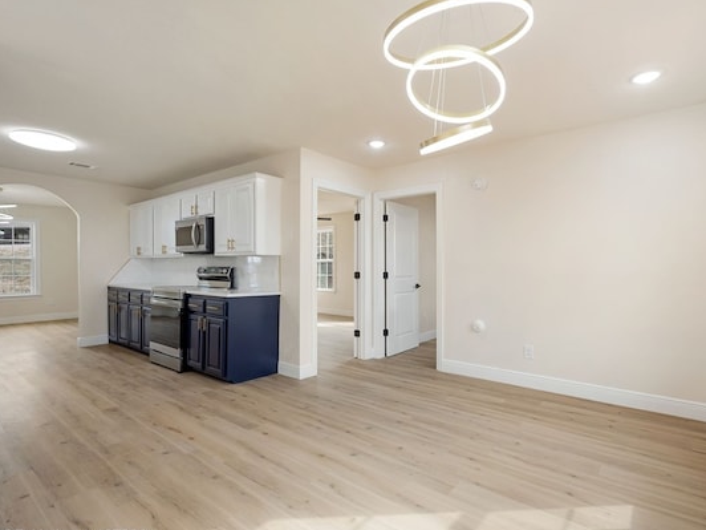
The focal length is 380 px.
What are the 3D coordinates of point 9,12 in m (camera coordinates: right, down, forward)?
(-1.84, -1.36, 2.18)

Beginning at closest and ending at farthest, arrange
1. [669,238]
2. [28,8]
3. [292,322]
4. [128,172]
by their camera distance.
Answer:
[28,8], [669,238], [292,322], [128,172]

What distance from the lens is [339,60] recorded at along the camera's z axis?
2.53 metres

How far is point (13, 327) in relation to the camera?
831 centimetres

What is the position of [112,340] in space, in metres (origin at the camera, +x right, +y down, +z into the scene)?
(-3.85, 1.22, 6.33)

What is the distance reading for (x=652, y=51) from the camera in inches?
89.5

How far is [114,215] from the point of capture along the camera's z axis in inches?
258

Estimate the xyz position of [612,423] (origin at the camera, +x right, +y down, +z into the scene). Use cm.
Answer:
(209, 127, 292)

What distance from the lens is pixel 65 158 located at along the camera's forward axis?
5037 millimetres

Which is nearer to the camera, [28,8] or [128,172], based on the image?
[28,8]

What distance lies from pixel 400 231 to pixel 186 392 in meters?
3.32

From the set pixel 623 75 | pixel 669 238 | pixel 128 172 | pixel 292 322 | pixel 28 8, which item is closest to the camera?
pixel 28 8

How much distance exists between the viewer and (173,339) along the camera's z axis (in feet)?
15.6

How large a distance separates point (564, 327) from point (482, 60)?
9.87ft

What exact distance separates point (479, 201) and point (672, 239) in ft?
5.90

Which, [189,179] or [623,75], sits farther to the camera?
[189,179]

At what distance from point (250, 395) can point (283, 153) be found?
2724 mm

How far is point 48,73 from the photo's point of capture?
284cm

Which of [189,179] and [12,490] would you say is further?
[189,179]

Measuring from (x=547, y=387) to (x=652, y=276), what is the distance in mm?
1408

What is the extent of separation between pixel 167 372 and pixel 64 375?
111 centimetres

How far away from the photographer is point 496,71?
1537 mm

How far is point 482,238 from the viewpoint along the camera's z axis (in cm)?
421
